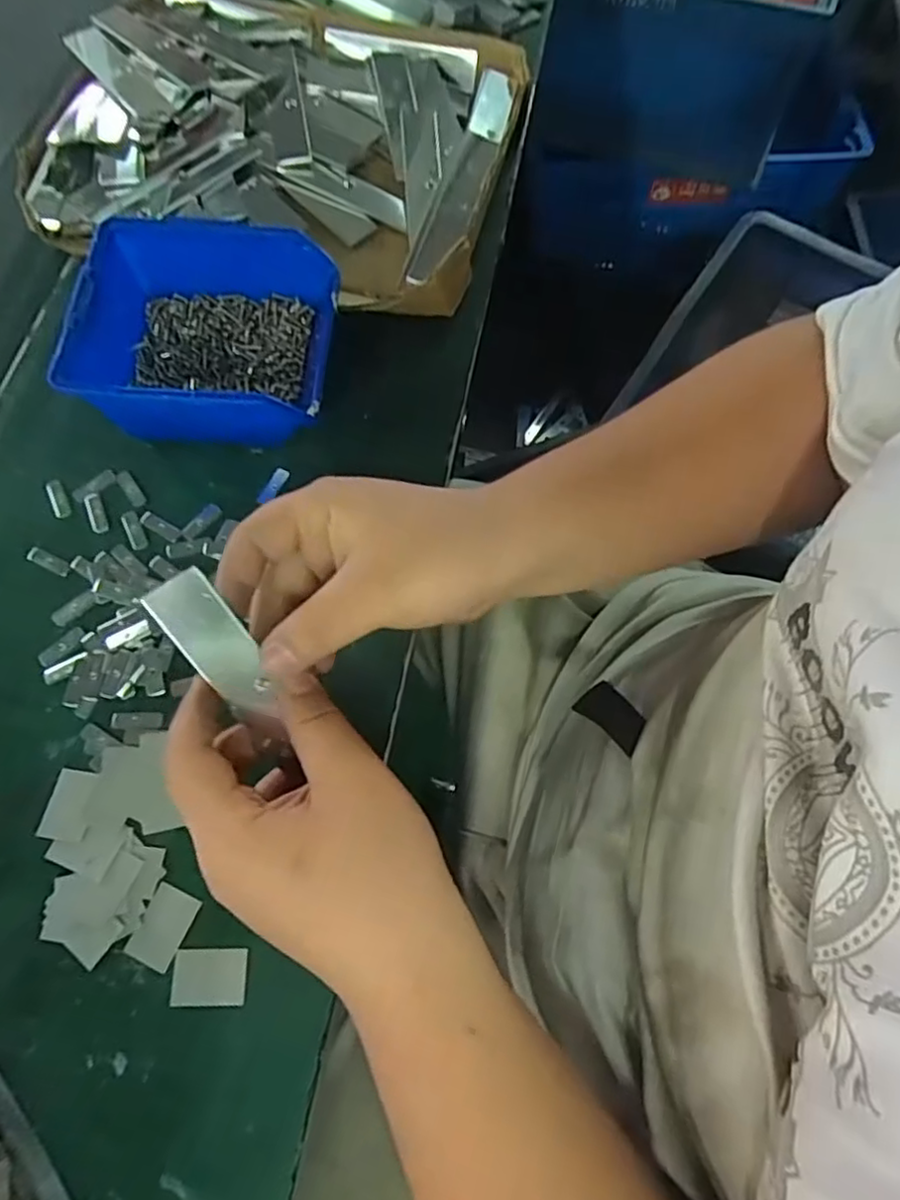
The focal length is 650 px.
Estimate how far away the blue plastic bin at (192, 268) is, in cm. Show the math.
Opposite edges: (59, 333), (332, 331)
Actual span: about 15.4 cm
Span in the image = sqrt((332 - 59)^2 + (333 - 331)^2) = 273 px
Depth = focal length * actual span / span in the image = 650 * 15.4 / 273 = 36.7 cm
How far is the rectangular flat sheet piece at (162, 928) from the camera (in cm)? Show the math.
Opposite edges: (181, 890), (141, 964)
Actual span: about 3.8 cm
Span in the image = sqrt((181 - 141)^2 + (964 - 890)^2) = 84 px
Depth = focal length * actual span / span in the image = 650 * 3.8 / 84 = 29.4 cm
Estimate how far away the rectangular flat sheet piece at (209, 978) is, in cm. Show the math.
Opposite edges: (171, 978), (247, 978)
Actual span: about 3.4 cm
Span in the image = 247 - 171 = 76 px
Depth = focal length * actual span / span in the image = 650 * 3.4 / 76 = 29.1 cm
